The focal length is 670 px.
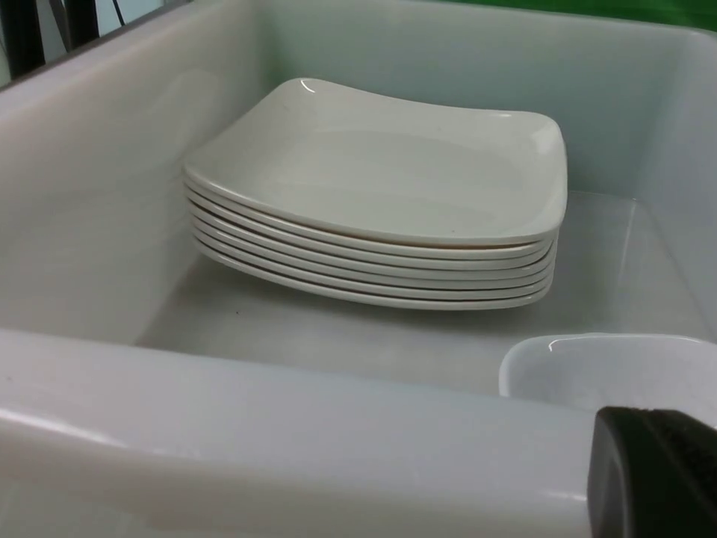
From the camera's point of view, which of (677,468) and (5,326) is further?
(5,326)

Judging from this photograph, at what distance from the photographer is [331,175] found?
51.8 centimetres

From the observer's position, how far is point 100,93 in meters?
0.348

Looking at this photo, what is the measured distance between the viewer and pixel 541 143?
527mm

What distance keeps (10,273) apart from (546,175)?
13.78 inches

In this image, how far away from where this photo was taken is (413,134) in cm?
57.3

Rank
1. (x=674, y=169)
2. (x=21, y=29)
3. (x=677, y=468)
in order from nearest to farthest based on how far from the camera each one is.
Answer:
1. (x=677, y=468)
2. (x=674, y=169)
3. (x=21, y=29)

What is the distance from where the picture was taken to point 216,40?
494 millimetres

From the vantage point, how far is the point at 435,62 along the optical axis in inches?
23.21

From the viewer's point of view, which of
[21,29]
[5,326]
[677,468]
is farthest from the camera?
[21,29]

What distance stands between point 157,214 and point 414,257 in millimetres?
161

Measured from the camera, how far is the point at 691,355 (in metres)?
0.299

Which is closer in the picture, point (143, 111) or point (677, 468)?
point (677, 468)

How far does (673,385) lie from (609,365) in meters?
0.029

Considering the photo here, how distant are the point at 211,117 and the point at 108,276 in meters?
0.170

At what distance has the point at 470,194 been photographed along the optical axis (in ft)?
1.661

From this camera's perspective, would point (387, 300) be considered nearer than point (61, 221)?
No

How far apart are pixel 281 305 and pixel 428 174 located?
0.564 feet

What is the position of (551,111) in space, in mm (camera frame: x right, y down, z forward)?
(170, -139, 589)

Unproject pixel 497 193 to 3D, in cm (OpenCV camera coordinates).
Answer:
(10.5, -5.7, 50.2)

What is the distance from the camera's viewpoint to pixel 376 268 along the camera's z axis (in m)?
0.391

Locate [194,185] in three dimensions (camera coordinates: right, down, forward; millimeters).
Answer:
(-101, -51, 424)

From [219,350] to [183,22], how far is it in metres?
0.215
